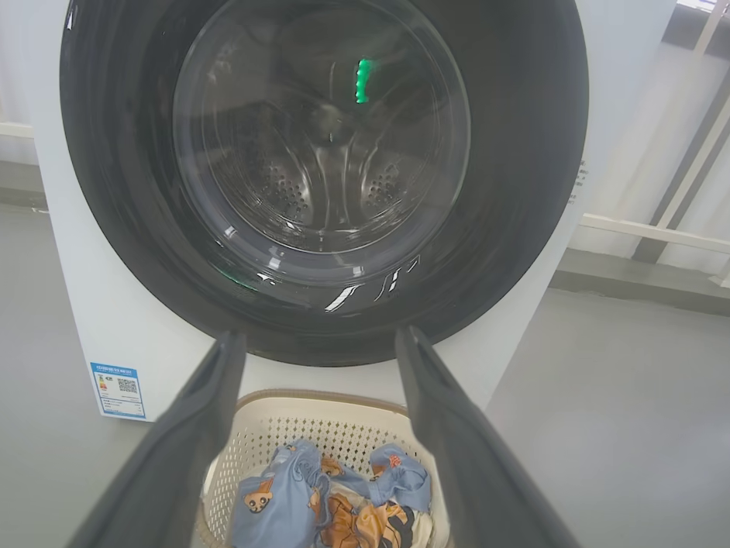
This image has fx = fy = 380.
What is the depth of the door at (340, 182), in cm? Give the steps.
Physical size ≈ 48.7 cm
Edges: (79, 182), (573, 182)
Apparent size = 573 - 79 = 494 px
Distance from the camera = focal length × physical size / apparent size = 380 × 48.7 / 494 = 37.5 cm
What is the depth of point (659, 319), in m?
1.262
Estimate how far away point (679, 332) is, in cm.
120.7
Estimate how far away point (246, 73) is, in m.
0.372
